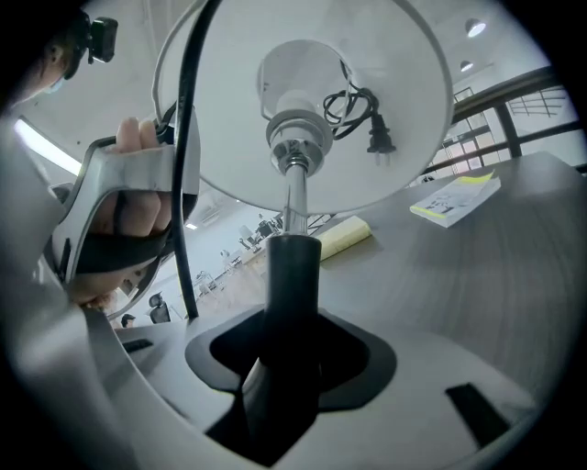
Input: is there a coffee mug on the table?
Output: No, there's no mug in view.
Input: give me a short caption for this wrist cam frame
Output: Gripper camera facing a table lamp
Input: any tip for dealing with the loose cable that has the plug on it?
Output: Keep it from snagging
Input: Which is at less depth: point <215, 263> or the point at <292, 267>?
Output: point at <292, 267>
